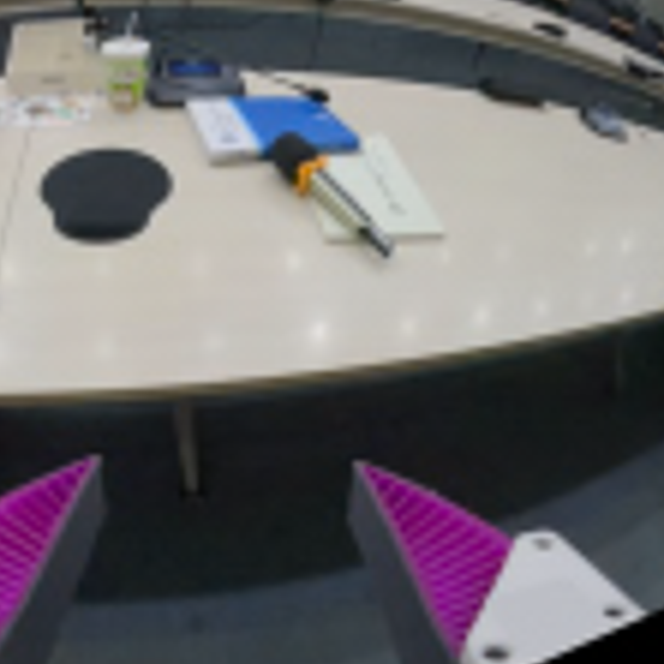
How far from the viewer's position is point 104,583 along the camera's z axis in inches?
42.38

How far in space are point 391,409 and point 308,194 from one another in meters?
0.934

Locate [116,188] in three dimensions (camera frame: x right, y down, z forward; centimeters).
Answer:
(-33.0, -22.1, 74.1)

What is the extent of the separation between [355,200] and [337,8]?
1.680m

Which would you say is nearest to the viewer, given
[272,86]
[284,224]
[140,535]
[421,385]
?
[284,224]

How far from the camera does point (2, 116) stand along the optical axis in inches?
31.91

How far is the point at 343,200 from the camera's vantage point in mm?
789

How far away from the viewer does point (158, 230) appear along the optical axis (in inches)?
27.86

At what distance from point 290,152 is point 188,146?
204 mm

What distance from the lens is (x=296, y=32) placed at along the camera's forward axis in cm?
275.3

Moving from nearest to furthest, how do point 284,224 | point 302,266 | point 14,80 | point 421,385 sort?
point 302,266 → point 284,224 → point 14,80 → point 421,385

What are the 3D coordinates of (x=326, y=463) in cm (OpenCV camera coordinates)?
(-0.7, 37.0, 144.9)

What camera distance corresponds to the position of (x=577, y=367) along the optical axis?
6.317 feet

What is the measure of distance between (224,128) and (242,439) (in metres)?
0.869

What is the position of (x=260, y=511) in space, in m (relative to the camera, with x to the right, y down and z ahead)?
(-0.171, 0.474, 1.314)

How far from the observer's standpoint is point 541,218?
39.02 inches

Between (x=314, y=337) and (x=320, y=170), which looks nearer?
(x=314, y=337)

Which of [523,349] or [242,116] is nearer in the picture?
[523,349]

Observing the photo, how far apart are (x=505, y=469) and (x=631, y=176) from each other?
96.1 cm

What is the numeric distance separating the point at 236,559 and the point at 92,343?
85.9cm

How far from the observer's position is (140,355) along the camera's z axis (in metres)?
0.570

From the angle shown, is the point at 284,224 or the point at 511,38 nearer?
the point at 284,224

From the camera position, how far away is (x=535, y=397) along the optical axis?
5.829 ft
